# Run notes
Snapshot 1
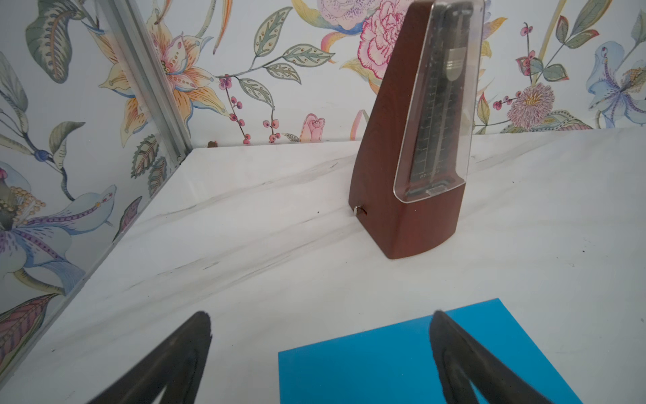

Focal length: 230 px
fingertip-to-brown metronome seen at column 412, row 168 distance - 15.3 cm
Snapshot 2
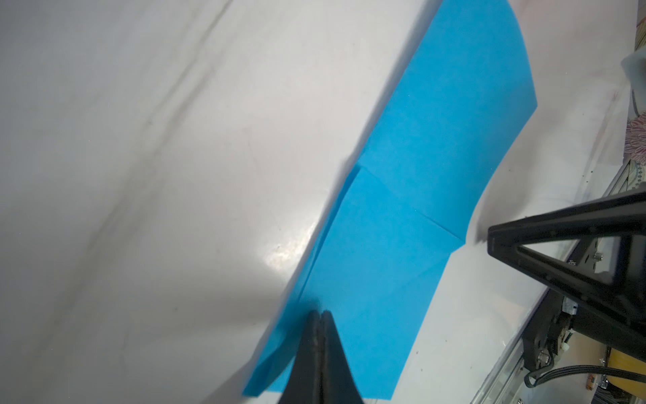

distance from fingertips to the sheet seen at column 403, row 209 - 6.3 cm
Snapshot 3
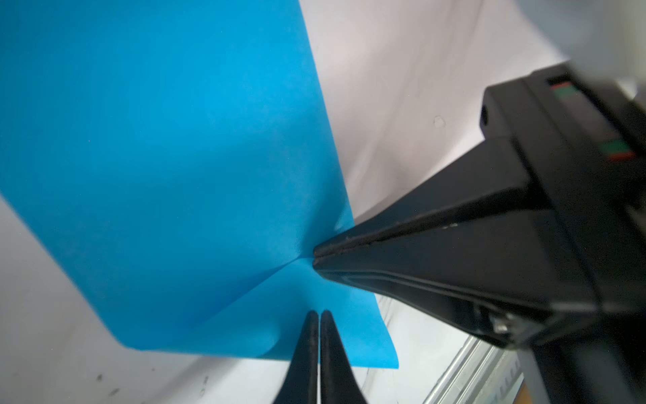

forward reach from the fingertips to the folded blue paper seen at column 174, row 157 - 1.0 cm
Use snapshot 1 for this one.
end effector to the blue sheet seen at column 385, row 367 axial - 3.5 cm
